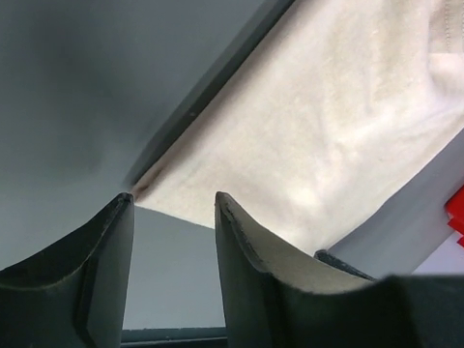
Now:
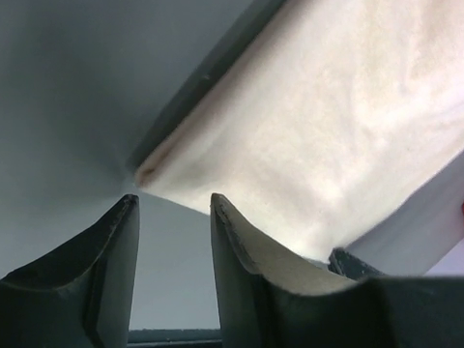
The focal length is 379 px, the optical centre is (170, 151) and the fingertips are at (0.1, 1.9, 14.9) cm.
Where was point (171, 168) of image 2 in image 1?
[163, 185]
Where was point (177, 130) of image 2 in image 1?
[167, 153]
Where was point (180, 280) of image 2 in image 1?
[175, 282]
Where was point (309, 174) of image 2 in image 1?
[287, 186]
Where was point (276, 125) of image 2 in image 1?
[254, 146]
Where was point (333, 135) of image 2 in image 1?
[307, 151]
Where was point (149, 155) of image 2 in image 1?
[143, 174]
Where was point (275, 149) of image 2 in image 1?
[254, 166]
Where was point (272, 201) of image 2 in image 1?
[253, 210]
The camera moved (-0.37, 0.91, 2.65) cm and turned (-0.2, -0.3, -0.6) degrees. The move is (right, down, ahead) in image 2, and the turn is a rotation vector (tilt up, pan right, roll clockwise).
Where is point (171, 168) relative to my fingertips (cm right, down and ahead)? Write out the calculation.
Same point in image 1: (163, 185)
Lens distortion: small
With the camera's turn undone = (163, 185) rotated by (0.2, 0.3, 0.6) degrees = (165, 184)
Parallax in y = 184 - 168 = 16 px
Pixels from centre = 184 - 151 = 33 px
Depth = (focal length · move down - pixels from centre · move ahead) / parallax = (379 · 0.91 - 33 · 2.65) / 16 = (344.89 - 87.45) / 16 = 257.44 / 16 = 16.1 cm
Right of the camera = (x - centre x) · depth / focal length = (171 - 170) · 16.1 / 379 = 0.0 cm
Down from the camera = (y - centre y) · depth / focal length = (168 - 151) · 16.1 / 379 = 0.7 cm
Offset = (right, down, depth) - fingertips = (0.0, 0.7, 16.1) - (0.1, 1.9, 14.9) = (-0.1, -1.2, 1.2) cm
Is that point where the fingertips would close? no
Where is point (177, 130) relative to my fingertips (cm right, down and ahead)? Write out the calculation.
Same point in image 1: (167, 153)
Lens distortion: small
With the camera's turn undone = (167, 153) rotated by (0.2, 0.3, 0.6) degrees = (169, 152)
Parallax in y = 152 - 130 = 22 px
Pixels from centre = 152 - 151 = 1 px
Depth = (focal length · move down - pixels from centre · move ahead) / parallax = (379 · 0.91 - 1 · 2.65) / 22 = (344.89 - 2.65) / 22 = 342.24 / 22 = 15.6 cm
Right of the camera = (x - centre x) · depth / focal length = (177 - 170) · 15.6 / 379 = 0.3 cm
Down from the camera = (y - centre y) · depth / focal length = (130 - 151) · 15.6 / 379 = -0.9 cm
Offset = (right, down, depth) - fingertips = (0.3, -0.9, 15.6) - (0.1, 1.9, 14.9) = (0.2, -2.8, 0.7) cm
Is that point where the fingertips would close? no
